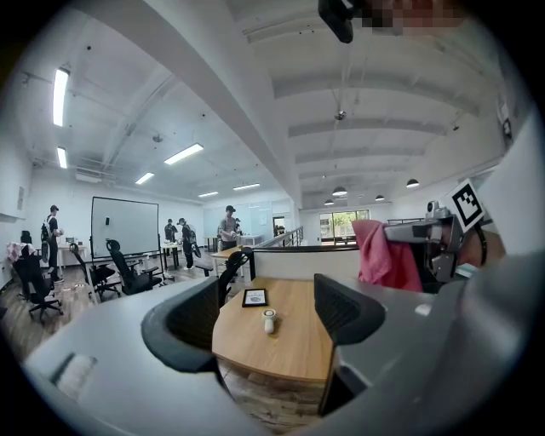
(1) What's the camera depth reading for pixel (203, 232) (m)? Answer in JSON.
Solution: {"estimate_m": 6.13}
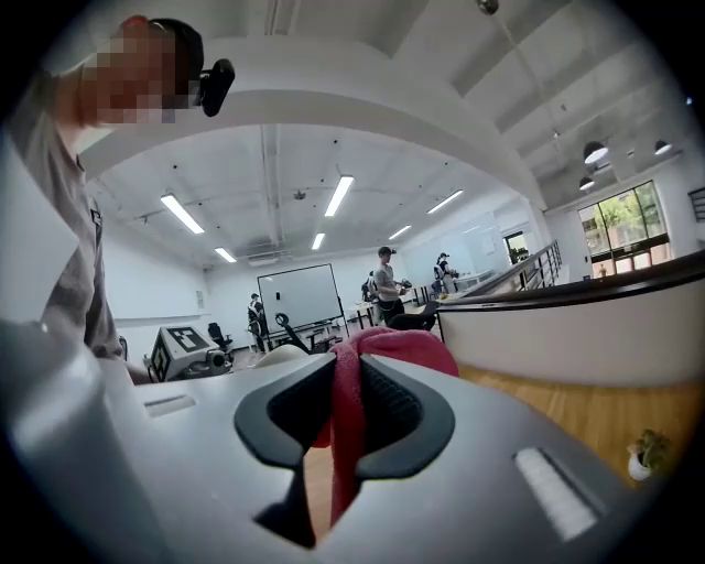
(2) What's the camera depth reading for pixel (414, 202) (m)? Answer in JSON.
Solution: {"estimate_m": 5.12}
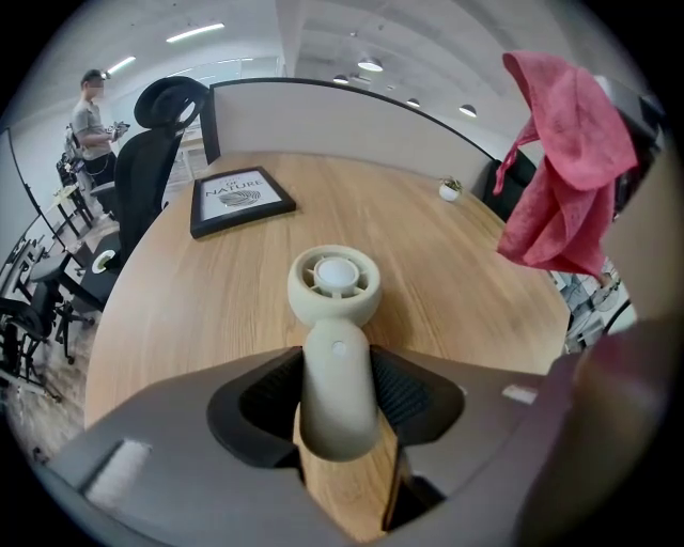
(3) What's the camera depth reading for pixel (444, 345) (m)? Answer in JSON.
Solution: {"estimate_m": 0.15}
